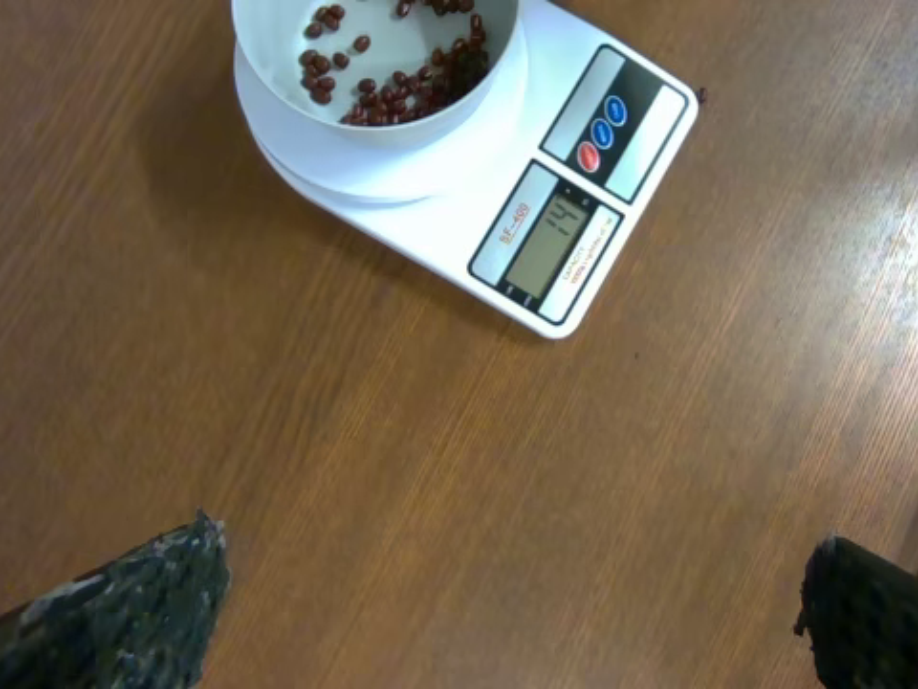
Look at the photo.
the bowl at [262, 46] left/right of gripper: Left
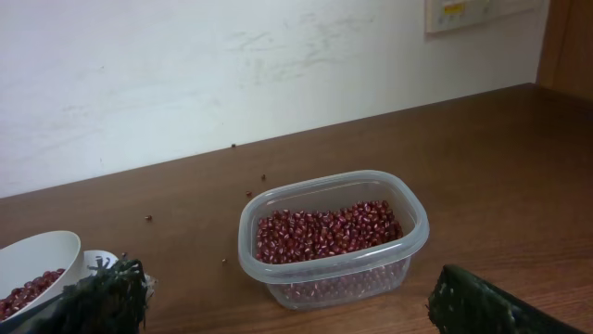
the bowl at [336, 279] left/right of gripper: Right
